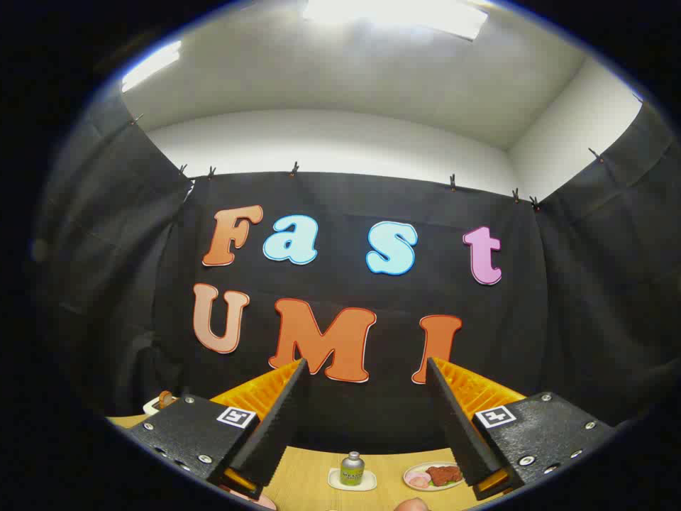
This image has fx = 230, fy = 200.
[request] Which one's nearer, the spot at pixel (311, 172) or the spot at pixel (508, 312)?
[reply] That would be the spot at pixel (508, 312).
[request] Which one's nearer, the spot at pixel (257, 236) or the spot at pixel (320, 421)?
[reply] That would be the spot at pixel (320, 421).
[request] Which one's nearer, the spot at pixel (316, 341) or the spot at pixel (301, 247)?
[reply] That would be the spot at pixel (316, 341).
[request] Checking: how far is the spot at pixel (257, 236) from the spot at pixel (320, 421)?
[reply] They're about 85.5 centimetres apart.
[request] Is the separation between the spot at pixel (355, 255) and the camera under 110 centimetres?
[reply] Yes.
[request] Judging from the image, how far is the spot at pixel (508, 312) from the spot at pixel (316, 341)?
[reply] Somewhere around 69.2 centimetres.
